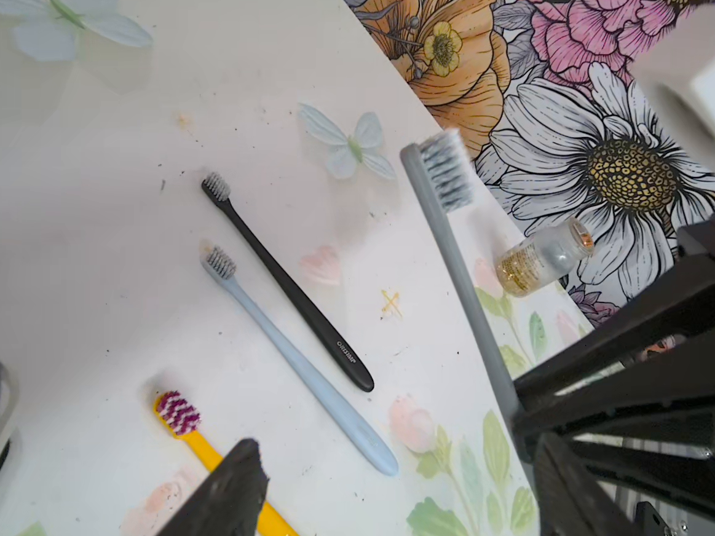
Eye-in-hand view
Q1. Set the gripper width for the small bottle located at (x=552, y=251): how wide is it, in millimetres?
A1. 50 mm

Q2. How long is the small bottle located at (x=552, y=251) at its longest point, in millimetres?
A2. 102 mm

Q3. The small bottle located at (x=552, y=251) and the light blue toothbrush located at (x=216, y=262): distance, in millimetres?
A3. 314 mm

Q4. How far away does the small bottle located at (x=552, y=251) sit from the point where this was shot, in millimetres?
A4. 423 mm

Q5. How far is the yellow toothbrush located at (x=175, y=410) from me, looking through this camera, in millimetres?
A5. 212 mm

